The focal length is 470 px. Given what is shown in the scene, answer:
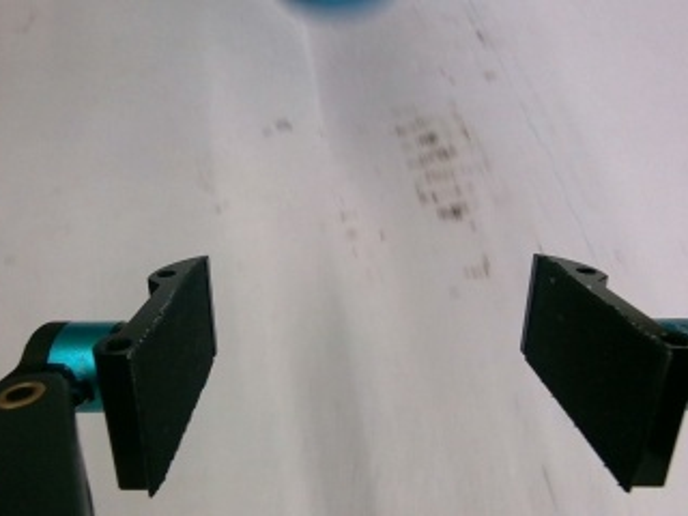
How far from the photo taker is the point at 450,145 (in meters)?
0.259

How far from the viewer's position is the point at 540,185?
25.3 cm

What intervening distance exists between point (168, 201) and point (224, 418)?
111 millimetres

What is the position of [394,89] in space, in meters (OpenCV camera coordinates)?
(0.029, -0.097, 0.271)

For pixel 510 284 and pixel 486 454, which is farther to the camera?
pixel 510 284

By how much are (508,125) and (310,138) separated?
0.111 metres

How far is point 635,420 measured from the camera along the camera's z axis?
0.246ft

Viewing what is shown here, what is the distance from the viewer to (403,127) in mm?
261

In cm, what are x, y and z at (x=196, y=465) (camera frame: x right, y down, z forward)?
(-6.3, 8.9, 19.6)

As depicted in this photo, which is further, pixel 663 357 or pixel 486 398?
pixel 486 398

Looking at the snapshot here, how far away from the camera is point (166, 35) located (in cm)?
27.6

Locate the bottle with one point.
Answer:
(338, 5)

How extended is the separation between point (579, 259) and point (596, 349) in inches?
6.70

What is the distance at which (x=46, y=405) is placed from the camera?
2.31 inches

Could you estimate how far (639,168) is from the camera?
0.858ft

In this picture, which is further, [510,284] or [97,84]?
[97,84]

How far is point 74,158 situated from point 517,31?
272mm

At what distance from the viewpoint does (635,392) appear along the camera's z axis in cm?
7.5
